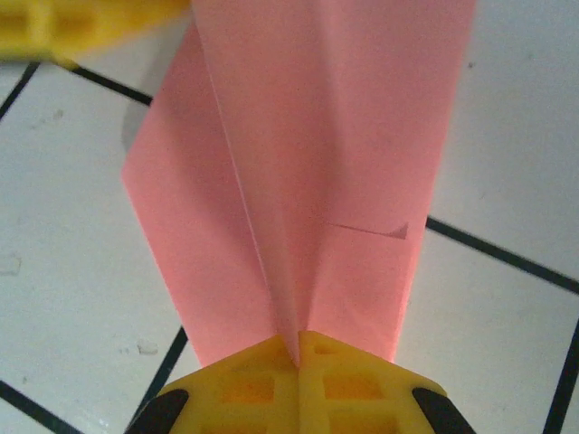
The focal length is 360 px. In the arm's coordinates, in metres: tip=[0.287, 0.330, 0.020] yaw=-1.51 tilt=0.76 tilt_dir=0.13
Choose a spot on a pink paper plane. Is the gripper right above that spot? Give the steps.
Pink paper plane: at (317, 136)
Where the gripper would land: (299, 350)
Offset right in the image ≈ 0.008 m
Offset up in the image ≈ 0.065 m
Image right, in the arm's axes = (cos(yaw), sin(yaw)) = (cos(-1.51), sin(-1.51)) = (0.061, -0.998)
Image up, in the arm's axes = (-sin(yaw), cos(yaw)) = (0.998, 0.061)
Move = offset right × image right + offset up × image up = 0.008 × (0.061, -0.998) + 0.065 × (0.998, 0.061) = (0.065, -0.004) m
Goal = tip + move = (0.287, 0.330) + (0.065, -0.004) = (0.352, 0.326) m
Length of the move = √(0.065² + (-0.004)²) = 0.065 m
Lined up (within 0.02 m)? 0.065 ≥ 0.02, so no
